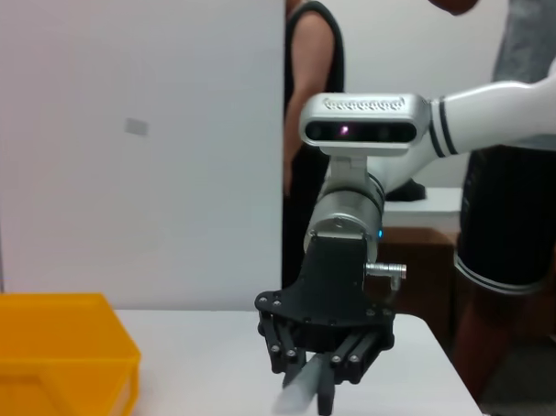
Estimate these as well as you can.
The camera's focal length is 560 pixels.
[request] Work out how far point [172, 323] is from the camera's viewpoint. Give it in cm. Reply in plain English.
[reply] The picture puts point [172, 323] at a depth of 77.4 cm.
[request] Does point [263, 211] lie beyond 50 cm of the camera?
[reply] yep
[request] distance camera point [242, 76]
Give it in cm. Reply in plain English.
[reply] The depth at point [242, 76] is 78.6 cm.
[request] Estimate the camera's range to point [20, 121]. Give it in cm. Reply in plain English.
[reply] Point [20, 121] sits 78.3 cm from the camera.
